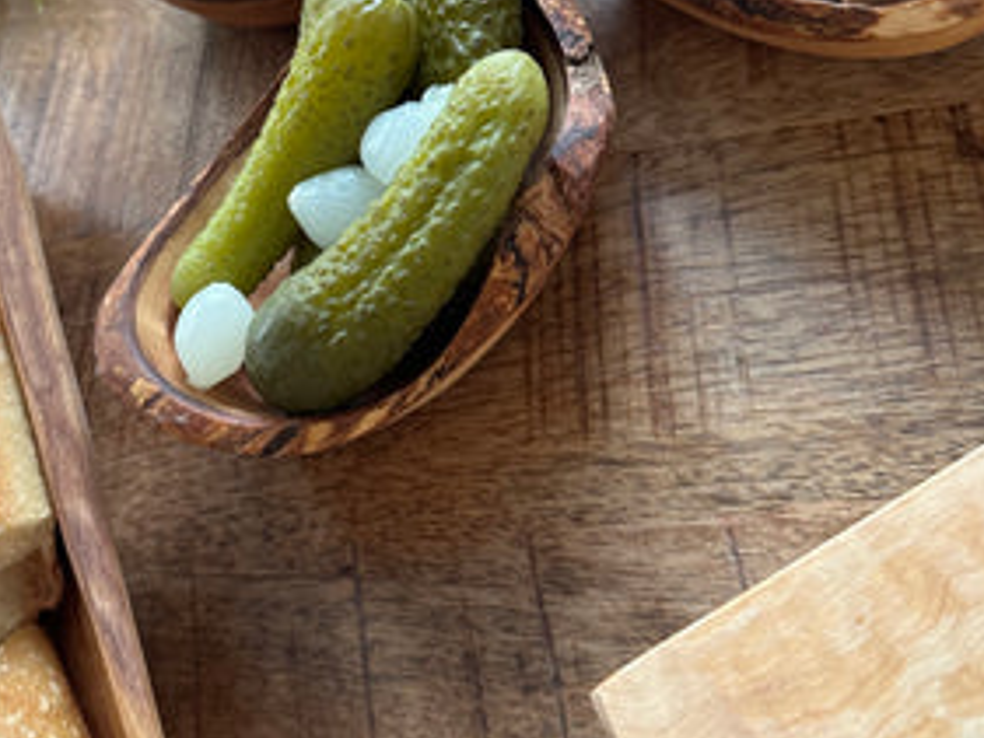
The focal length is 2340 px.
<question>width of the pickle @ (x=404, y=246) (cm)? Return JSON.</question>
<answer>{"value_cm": 2}</answer>
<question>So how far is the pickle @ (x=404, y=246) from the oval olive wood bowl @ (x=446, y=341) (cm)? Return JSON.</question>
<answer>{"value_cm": 2}</answer>
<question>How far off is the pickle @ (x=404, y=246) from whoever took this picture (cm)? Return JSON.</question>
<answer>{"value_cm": 44}</answer>
